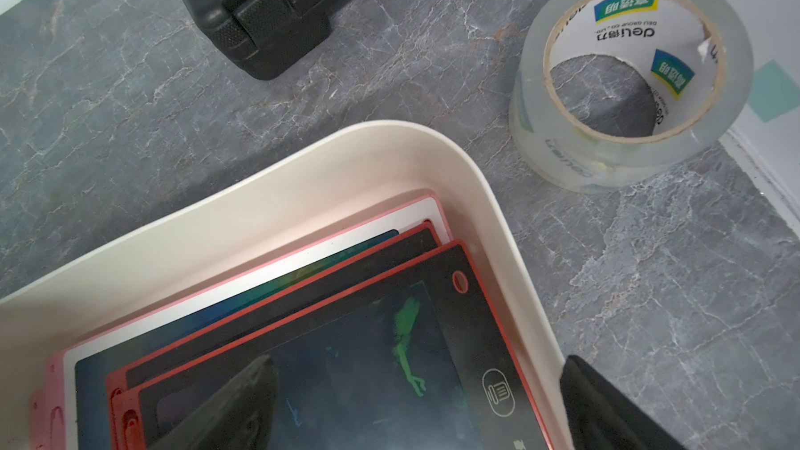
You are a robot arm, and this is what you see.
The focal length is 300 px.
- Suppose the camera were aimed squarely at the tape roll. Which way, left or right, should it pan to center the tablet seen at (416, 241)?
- left
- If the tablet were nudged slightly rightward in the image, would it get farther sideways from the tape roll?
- no
